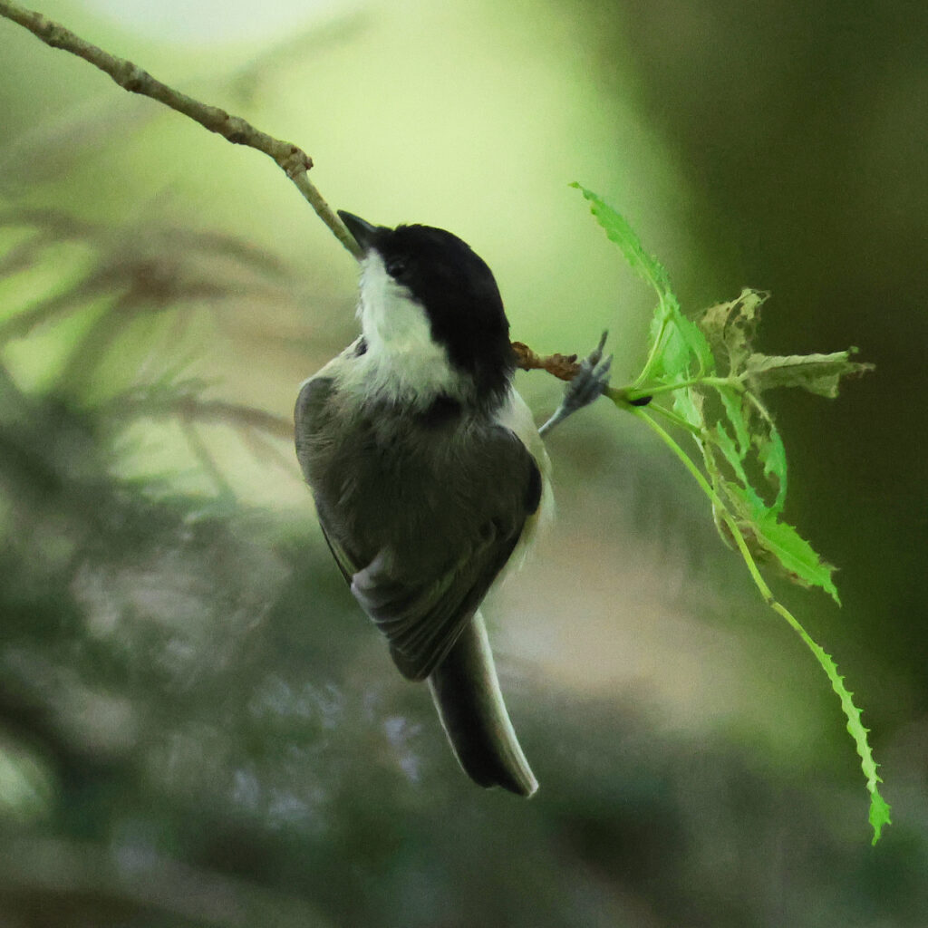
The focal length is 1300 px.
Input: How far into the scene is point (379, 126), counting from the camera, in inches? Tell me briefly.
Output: 13.7 inches, roughly.
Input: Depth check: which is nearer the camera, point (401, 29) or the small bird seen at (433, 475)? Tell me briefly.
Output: The small bird seen at (433, 475) is in front.
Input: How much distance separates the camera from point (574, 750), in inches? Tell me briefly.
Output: Roughly 13.8 inches.
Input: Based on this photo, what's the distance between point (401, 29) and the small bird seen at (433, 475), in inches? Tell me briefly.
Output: 5.8 inches
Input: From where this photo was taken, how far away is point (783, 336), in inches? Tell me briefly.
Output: Somewhere near 14.6 inches.
